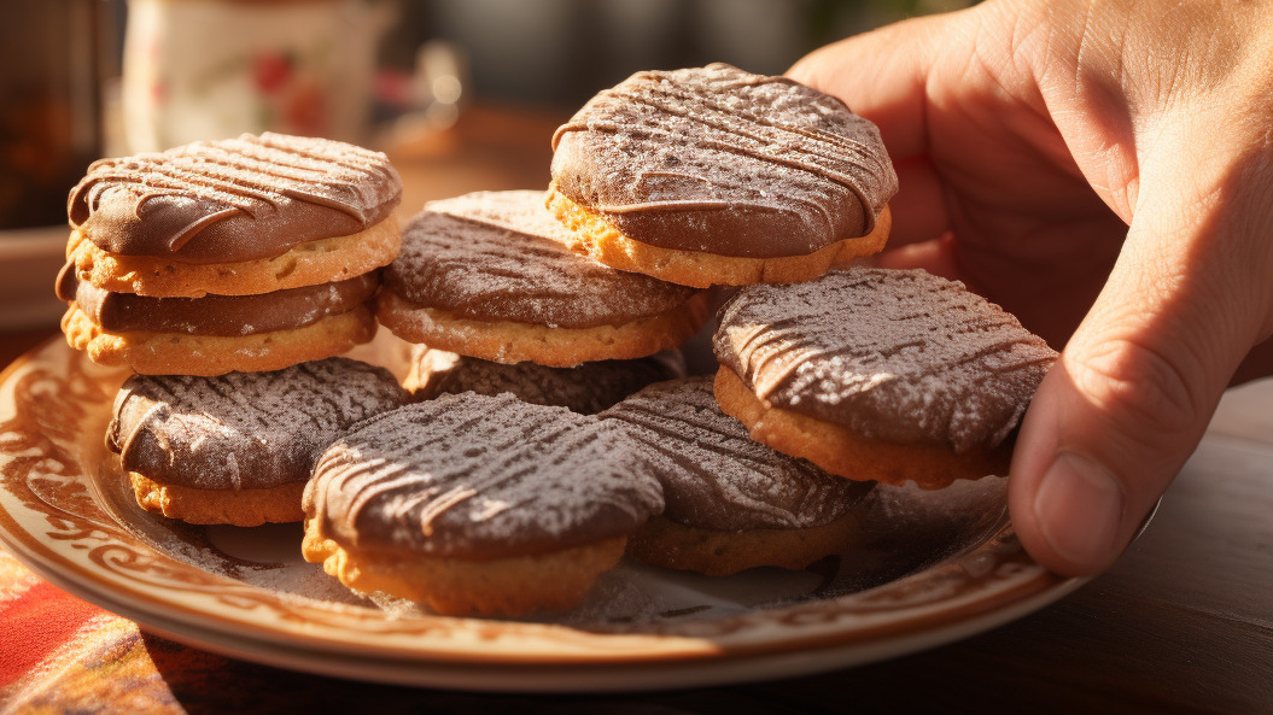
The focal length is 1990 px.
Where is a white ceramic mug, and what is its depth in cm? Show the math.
Position in the image: (245, 46)
Endpoints: (126, 50), (378, 44)
Apparent size = sqrt((378 - 126)^2 + (50 - 44)^2) = 252 px
True size: about 7.3 cm
Depth = focal length * true size / apparent size = 1990 * 7.3 / 252 = 57.6 cm
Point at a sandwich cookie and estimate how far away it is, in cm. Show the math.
Position in the image: (478, 504)
Endpoints: (305, 513), (663, 498)
Apparent size = sqrt((663 - 305)^2 + (513 - 498)^2) = 358 px
True size: about 6.1 cm
Depth = focal length * true size / apparent size = 1990 * 6.1 / 358 = 33.9 cm
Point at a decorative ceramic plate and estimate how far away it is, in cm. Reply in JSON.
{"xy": [414, 645], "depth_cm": 30.2}
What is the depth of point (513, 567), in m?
0.33
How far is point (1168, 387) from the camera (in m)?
0.34
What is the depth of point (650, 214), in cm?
38.1
